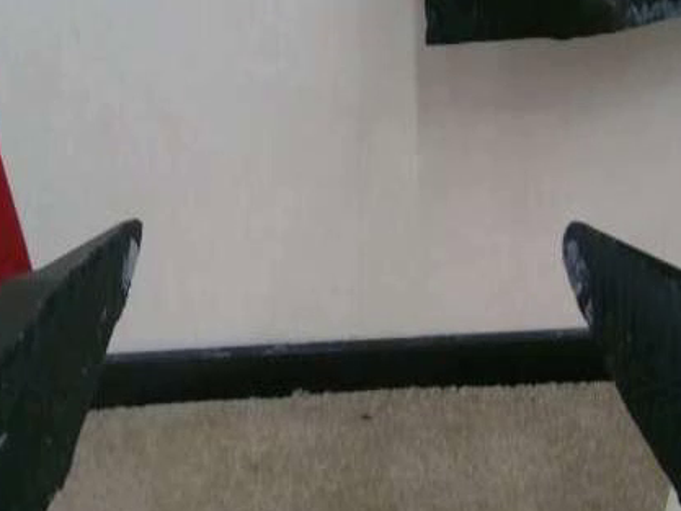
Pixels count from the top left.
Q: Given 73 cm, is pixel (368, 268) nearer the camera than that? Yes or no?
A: yes
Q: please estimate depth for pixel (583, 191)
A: approx. 50.9 cm
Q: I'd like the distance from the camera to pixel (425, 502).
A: approx. 50.1 cm
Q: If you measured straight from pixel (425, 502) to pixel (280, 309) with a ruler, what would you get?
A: approx. 19.9 cm
